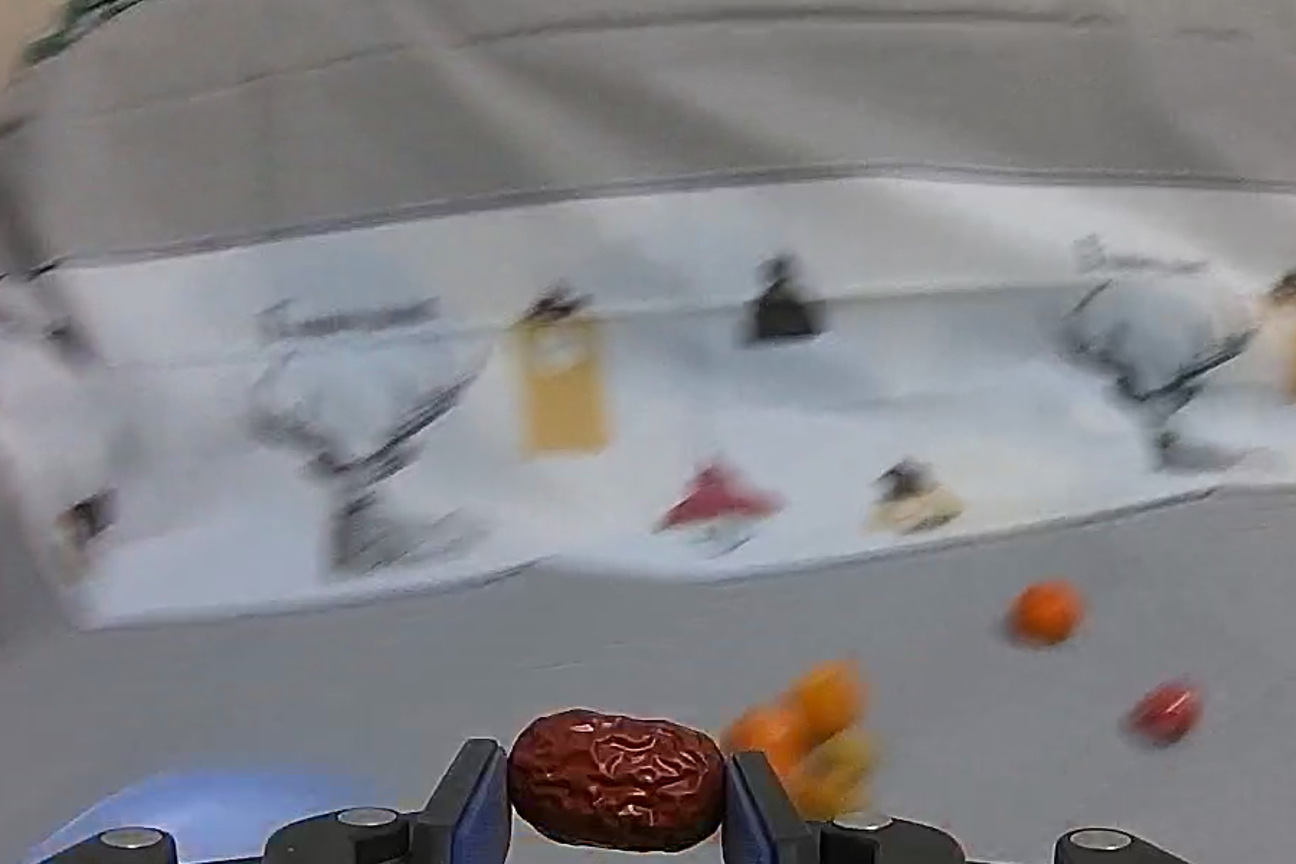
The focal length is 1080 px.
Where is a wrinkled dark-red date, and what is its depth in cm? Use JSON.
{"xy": [618, 782], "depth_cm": 13.1}
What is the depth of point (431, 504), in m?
0.75
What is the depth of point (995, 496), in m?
0.72
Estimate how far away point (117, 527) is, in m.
0.72
